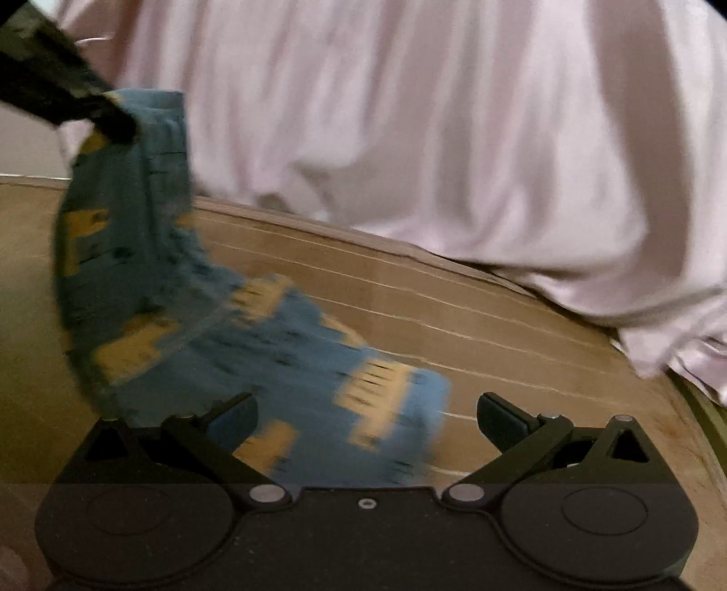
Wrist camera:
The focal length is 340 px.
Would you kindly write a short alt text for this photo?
A robot gripper faces a patterned blue and yellow cloth on a brown surface, with pale pinkish fabric hanging behind it.
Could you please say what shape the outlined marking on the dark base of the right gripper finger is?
Roughly oval
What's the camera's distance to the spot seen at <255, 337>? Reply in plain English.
It's about 26.3 centimeters away.
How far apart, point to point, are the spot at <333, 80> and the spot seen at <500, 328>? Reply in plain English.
~40.1 centimeters
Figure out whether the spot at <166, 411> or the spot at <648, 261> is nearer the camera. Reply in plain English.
Pretty sure it's the spot at <166, 411>.
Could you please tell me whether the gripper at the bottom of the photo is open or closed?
The gripper is open, with its two fingers apart.
